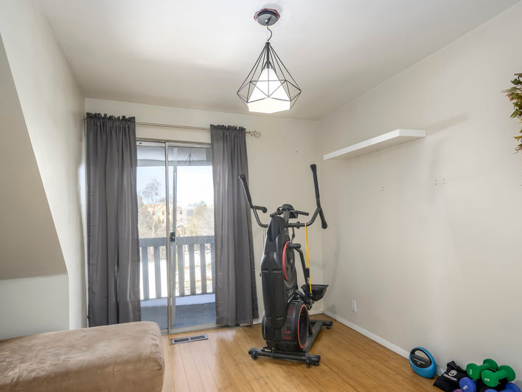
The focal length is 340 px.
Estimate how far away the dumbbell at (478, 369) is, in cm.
219.9
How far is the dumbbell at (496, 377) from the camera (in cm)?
209.8
